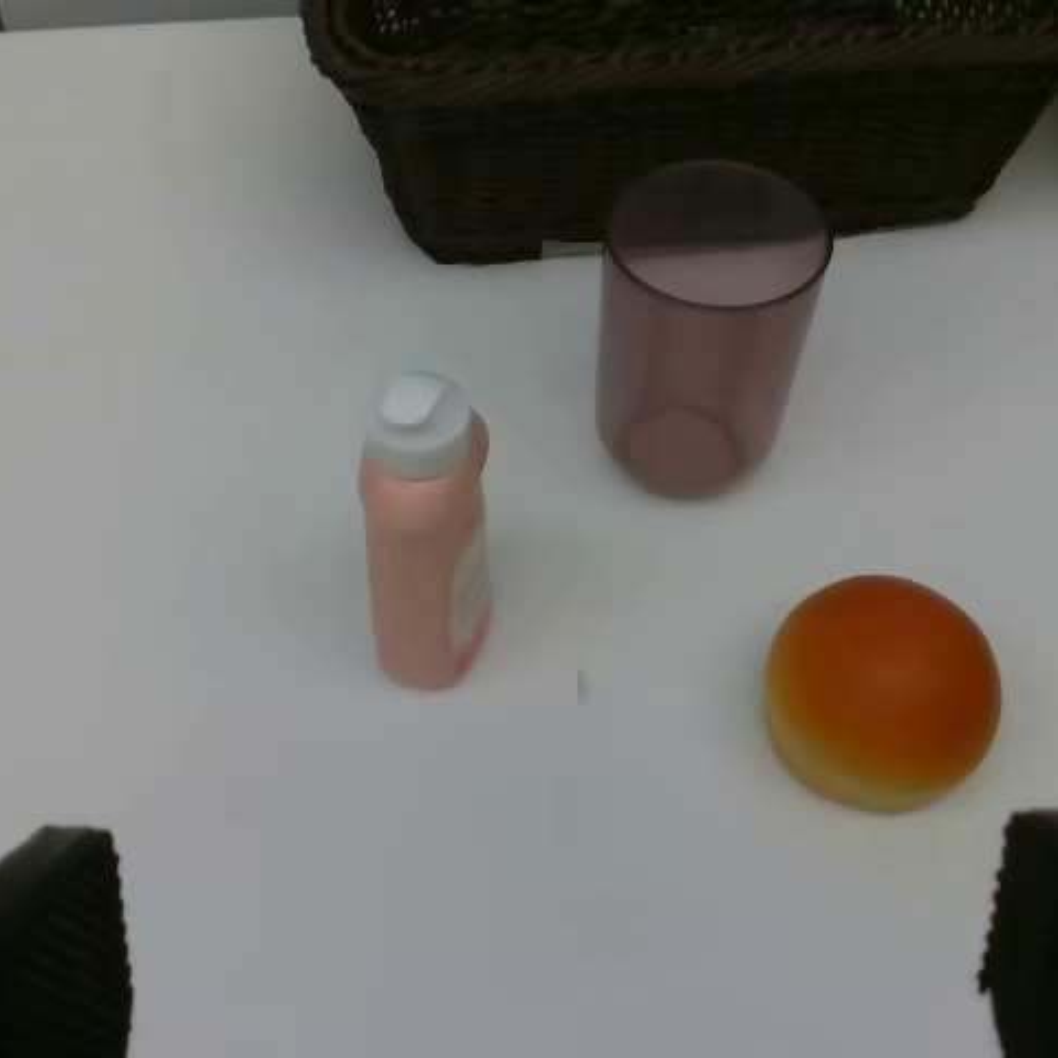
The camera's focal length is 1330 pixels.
Measured across, the pink bottle comes to 33 millimeters.
The straight-line distance between the dark brown basket seen at (x=510, y=115) and the pink bottle seen at (x=426, y=439) is 182 millimeters.
The pink bottle appears at a camera distance of 331 millimeters.
The estimated depth of the dark brown basket seen at (x=510, y=115) from the camera is 464 millimeters.
